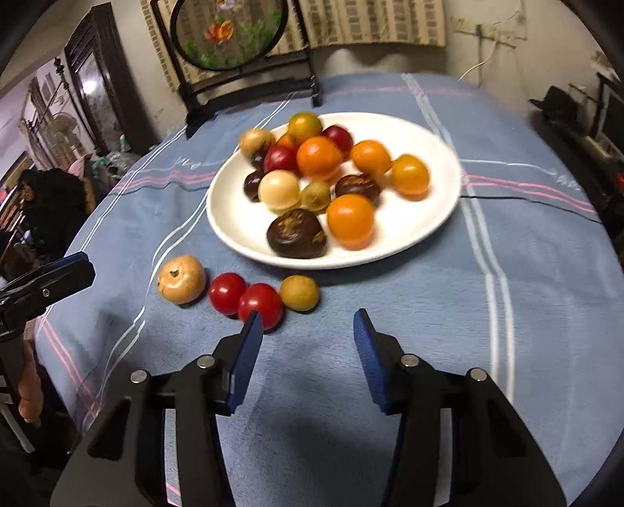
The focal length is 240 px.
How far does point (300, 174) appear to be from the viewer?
0.810 ft

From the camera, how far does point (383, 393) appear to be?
0.066 m

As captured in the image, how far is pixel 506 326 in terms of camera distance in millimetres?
116

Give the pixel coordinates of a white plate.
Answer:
(421, 218)

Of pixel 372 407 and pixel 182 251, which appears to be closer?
pixel 372 407

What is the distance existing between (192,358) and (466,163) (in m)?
0.336

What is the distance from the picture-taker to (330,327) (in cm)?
15.3

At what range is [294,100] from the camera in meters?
0.492

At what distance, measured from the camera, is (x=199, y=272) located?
0.607 ft

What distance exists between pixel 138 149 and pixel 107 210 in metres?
1.261

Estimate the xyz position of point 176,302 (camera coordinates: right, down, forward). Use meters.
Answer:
(-0.111, 0.040, 0.176)

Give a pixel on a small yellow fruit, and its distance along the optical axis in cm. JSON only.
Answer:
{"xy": [299, 293], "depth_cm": 15.4}

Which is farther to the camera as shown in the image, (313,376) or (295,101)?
(295,101)

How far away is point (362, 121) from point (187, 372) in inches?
12.89

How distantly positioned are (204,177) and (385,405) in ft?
1.196

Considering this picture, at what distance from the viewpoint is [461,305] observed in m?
0.136

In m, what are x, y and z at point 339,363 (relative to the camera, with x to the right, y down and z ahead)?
(0.019, 0.067, 0.137)

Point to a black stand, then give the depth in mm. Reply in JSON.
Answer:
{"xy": [242, 59], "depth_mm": 409}

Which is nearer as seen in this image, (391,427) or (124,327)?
(391,427)

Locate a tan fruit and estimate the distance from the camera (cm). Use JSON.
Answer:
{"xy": [181, 280], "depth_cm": 17.5}

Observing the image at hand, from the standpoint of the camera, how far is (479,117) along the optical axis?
0.907 feet
